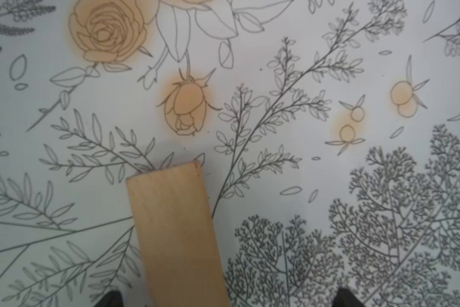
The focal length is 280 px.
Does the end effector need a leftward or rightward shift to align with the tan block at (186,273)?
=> left
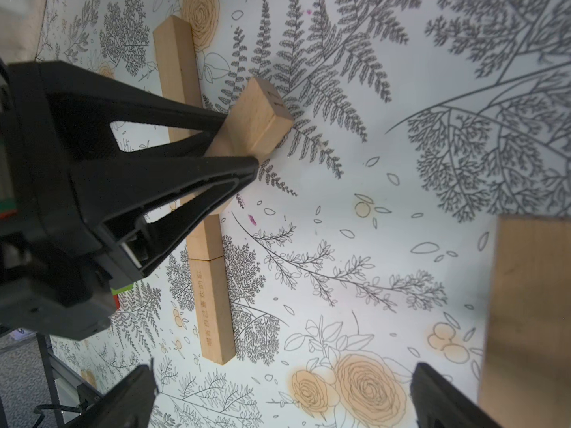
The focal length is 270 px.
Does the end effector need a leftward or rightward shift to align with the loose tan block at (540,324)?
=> right
